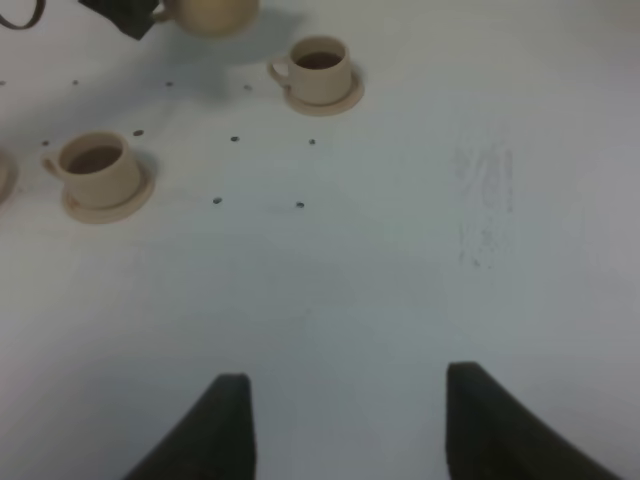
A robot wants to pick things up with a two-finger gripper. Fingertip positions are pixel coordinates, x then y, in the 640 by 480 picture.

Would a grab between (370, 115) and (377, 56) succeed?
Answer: No

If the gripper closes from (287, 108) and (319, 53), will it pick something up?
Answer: Yes

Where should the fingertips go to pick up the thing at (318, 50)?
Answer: [[275, 85], [356, 96]]

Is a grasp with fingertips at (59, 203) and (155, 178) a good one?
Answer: Yes

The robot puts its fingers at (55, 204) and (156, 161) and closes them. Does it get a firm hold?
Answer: Yes

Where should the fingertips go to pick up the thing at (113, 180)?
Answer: [[57, 204], [153, 159]]

